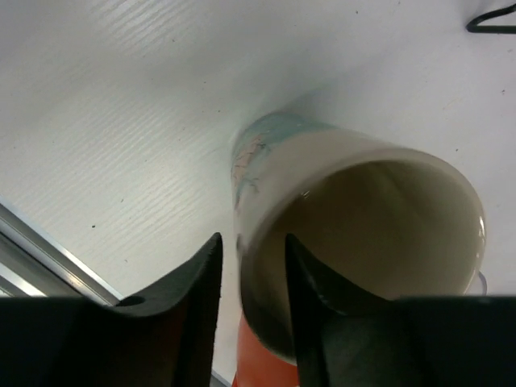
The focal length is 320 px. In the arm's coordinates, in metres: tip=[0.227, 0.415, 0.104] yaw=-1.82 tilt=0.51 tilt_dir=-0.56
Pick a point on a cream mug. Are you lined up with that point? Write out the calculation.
Cream mug: pixel (385, 213)
Going straight down, the gripper lands at: (232, 178)
Error right in the picture ~ 0.066 m
Error up in the picture ~ 0.009 m (measured in the arm's xy plane; from this camera angle, the point appears below the landing spot)
Picture right, in the arm's axes = (cos(yaw), sin(yaw)) = (cos(-1.82), sin(-1.82)) = (-0.247, -0.969)
Picture up, in the arm's axes = (-sin(yaw), cos(yaw)) = (0.969, -0.247)
Move = error right * picture right + error up * picture up = 0.066 * (-0.247, -0.969) + 0.009 * (0.969, -0.247) = (-0.008, -0.066) m
Target = tip + move = (0.227, 0.415) + (-0.008, -0.066) = (0.219, 0.349) m
Distance to move = sqrt((-0.008)**2 + (-0.066)**2) = 0.066 m
Lined up (within 0.02 m)? 0.066 >= 0.02, so no
